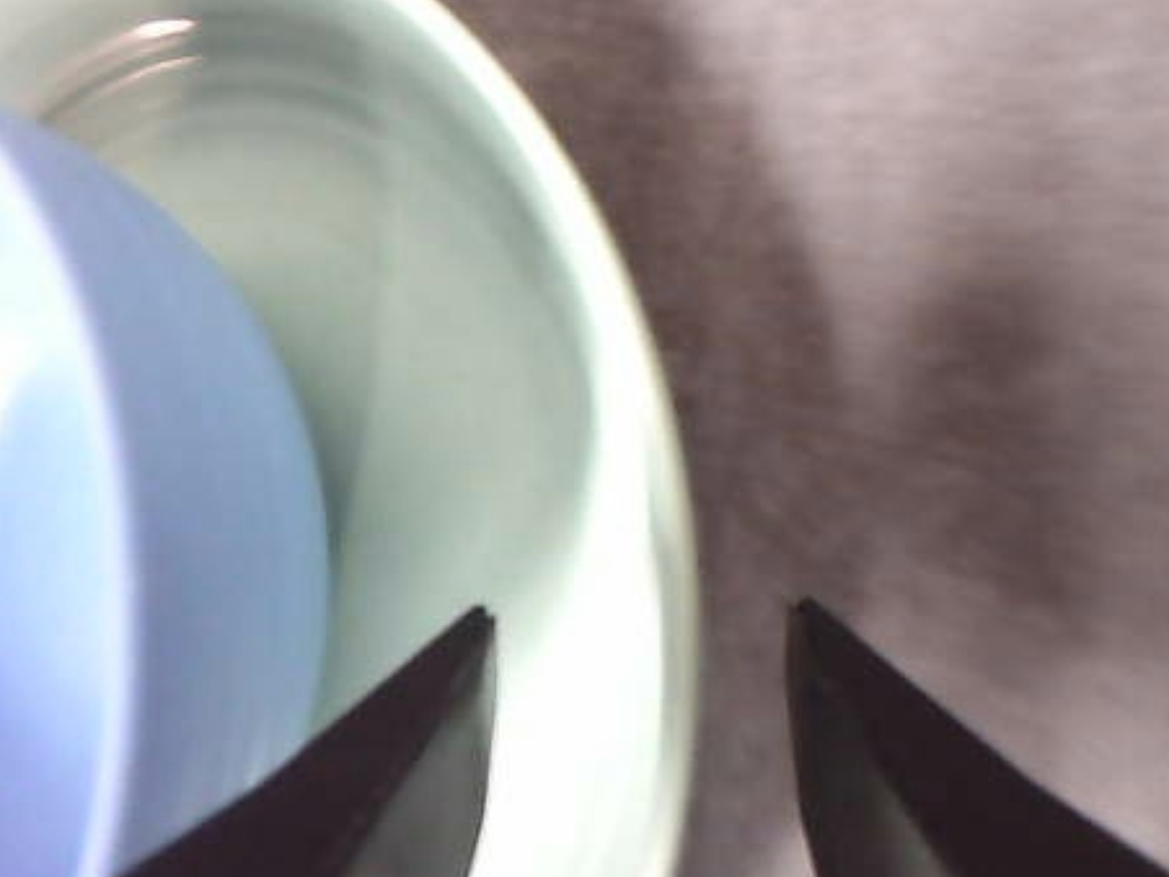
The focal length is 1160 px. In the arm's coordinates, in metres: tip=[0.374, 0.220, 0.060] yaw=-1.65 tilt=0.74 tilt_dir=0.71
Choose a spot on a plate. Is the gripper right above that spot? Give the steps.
Plate: at (399, 218)
Spot straight below the gripper: (709, 632)
Gap right in the picture ≈ -0.056 m
Gap up in the picture ≈ 0.058 m
Picture right, in the arm's axes = (cos(yaw), sin(yaw)) = (cos(-1.65), sin(-1.65)) = (-0.079, -0.997)
Picture up, in the arm's axes = (-sin(yaw), cos(yaw)) = (0.997, -0.079)
Move = gap right × picture right + gap up × picture up = -0.056 × (-0.079, -0.997) + 0.058 × (0.997, -0.079) = (0.062, 0.051) m
New position = tip + move = (0.374, 0.220) + (0.062, 0.051) = (0.436, 0.271) m
Distance to move = √(0.062² + 0.051²) = 0.080 m
Lined up (within 0.02 m)? 0.080 ≥ 0.02, so no
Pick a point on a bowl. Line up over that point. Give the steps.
Bowl: at (60, 541)
Spot straight below the gripper: (709, 632)
Gap right in the picture ≈ -0.112 m
Gap up in the picture ≈ 0.008 m
Picture right, in the arm's axes = (cos(yaw), sin(yaw)) = (cos(-1.65), sin(-1.65)) = (-0.079, -0.997)
Picture up, in the arm's axes = (-sin(yaw), cos(yaw)) = (0.997, -0.079)
Move = gap right × picture right + gap up × picture up = -0.112 × (-0.079, -0.997) + 0.008 × (0.997, -0.079) = (0.017, 0.111) m
New position = tip + move = (0.374, 0.220) + (0.017, 0.111) = (0.391, 0.331) m
Distance to move = √(0.017² + 0.111²) = 0.112 m
Already lined up (within 0.02 m)? 0.112 ≥ 0.02, so no
